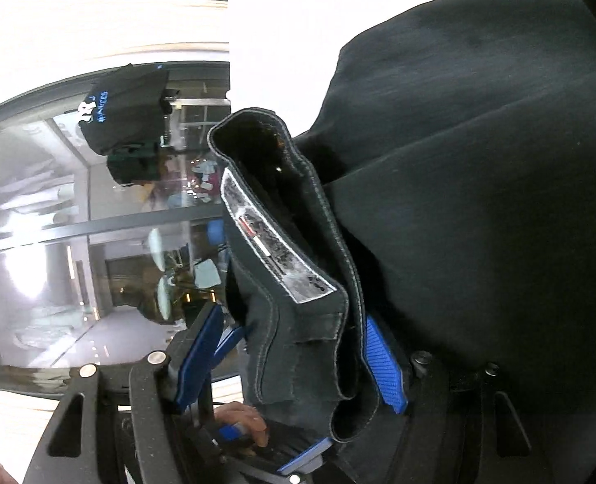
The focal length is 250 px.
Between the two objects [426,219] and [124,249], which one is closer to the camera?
[426,219]

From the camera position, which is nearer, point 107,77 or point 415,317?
point 415,317

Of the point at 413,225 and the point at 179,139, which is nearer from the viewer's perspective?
the point at 413,225

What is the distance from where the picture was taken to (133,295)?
2184 mm

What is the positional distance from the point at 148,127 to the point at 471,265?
60.78 inches

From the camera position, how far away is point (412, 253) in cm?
9.7

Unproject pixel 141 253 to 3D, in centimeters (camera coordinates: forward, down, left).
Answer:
(222.9, 10.9, 156.5)

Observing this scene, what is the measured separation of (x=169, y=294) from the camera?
2347 mm

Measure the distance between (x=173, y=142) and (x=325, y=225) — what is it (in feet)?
6.995

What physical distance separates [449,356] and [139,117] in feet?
5.067

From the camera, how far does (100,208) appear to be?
192.5 centimetres

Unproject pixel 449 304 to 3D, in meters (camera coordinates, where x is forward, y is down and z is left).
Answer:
(0.087, 0.024, -0.061)

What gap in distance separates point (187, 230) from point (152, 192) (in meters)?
0.535

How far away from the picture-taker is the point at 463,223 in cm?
7.6

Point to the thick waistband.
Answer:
(295, 265)

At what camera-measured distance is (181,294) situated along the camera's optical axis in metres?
2.410

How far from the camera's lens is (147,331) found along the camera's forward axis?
2.165 meters

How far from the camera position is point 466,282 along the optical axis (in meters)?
0.079
